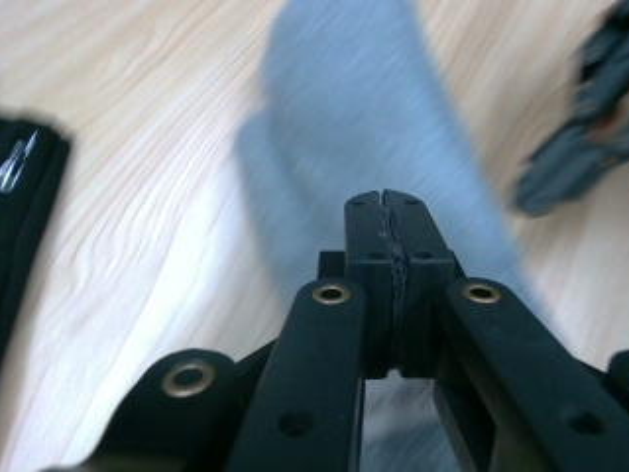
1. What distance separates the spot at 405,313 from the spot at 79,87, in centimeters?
23.6 cm
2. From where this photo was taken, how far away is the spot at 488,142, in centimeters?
23.5 cm
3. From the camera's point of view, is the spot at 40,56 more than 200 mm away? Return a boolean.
true
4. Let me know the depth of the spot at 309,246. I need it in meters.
0.197 m
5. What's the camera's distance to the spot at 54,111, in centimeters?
23.5 cm
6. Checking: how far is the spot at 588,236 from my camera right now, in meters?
0.210 m
